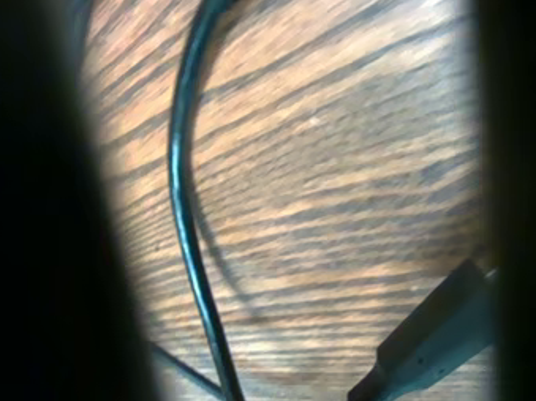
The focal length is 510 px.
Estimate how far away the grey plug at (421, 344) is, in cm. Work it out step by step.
Physical size ≈ 1.6 cm
Edges: (400, 323), (450, 373)
Size in pixels = sqrt((450 - 400)^2 + (373 - 323)^2) = 71 px
Depth = focal length * physical size / size in pixels = 510 * 1.6 / 71 = 11.5 cm
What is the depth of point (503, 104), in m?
0.083
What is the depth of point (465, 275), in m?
0.104
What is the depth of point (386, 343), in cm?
12.7
